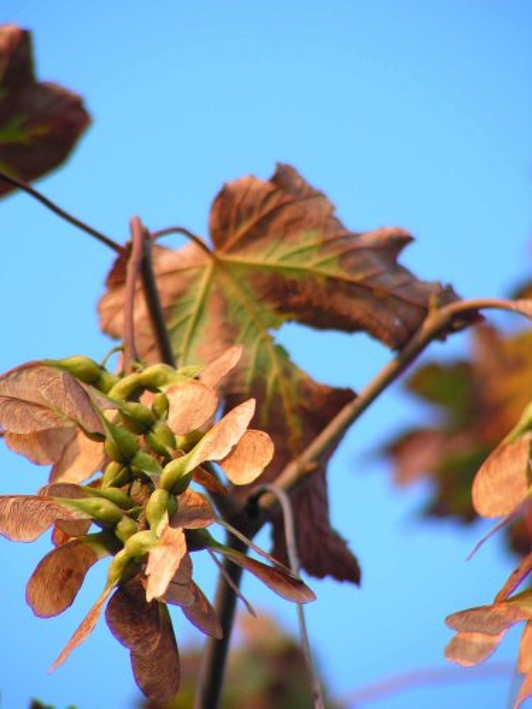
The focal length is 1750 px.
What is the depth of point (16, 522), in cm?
30.9
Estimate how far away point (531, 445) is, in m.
0.350
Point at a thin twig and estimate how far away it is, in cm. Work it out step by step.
Location: (131, 292)
Endpoints: (126, 373), (136, 217)
Span in pixels = sqrt((136 - 126)^2 + (373 - 217)^2) = 156 px
True span ≈ 3.7 cm
Distance from the camera = focal length * true span / span in pixels = 1750 * 3.7 / 156 = 41.5 cm
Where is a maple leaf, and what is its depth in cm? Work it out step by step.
Location: (267, 295)
Endpoints: (250, 176), (338, 576)
Span in pixels = sqrt((338 - 250)^2 + (576 - 176)^2) = 410 px
True span ≈ 11.4 cm
Distance from the camera = focal length * true span / span in pixels = 1750 * 11.4 / 410 = 48.7 cm
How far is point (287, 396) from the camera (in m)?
0.481
